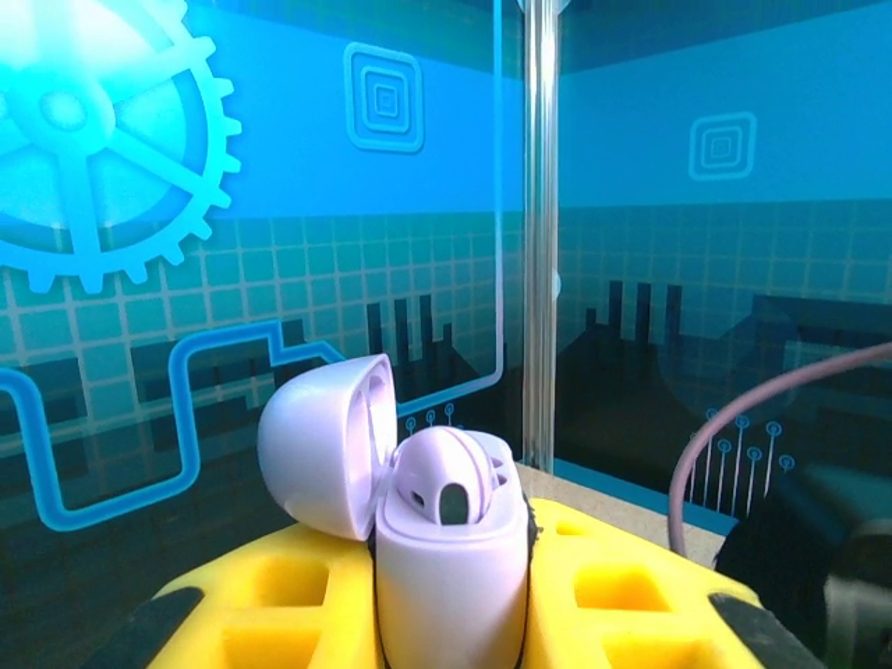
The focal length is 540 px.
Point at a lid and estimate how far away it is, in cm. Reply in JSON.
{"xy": [326, 435], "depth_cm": 6.6}
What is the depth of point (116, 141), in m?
0.46
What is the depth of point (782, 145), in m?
0.61
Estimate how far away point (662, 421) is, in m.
0.78
